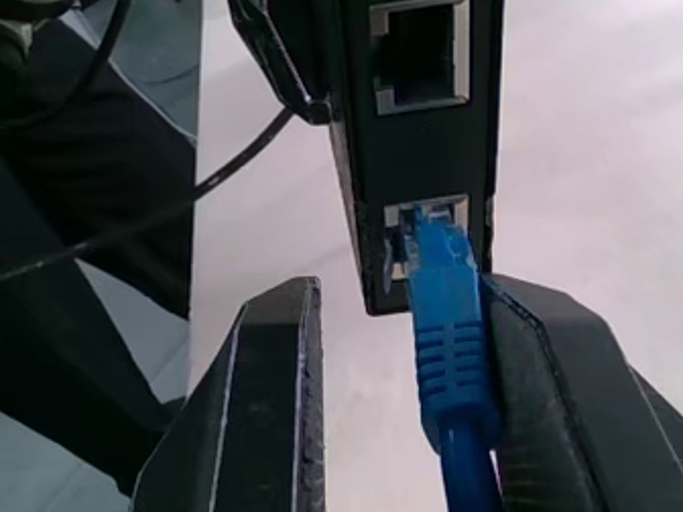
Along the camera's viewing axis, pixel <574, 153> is 30.8 cm out.
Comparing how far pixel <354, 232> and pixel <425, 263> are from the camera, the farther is pixel <354, 232>.
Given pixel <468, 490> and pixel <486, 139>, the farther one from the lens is pixel <486, 139>.
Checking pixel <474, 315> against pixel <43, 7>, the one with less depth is pixel <474, 315>.
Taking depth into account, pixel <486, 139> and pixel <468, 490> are 5.1 cm apart.
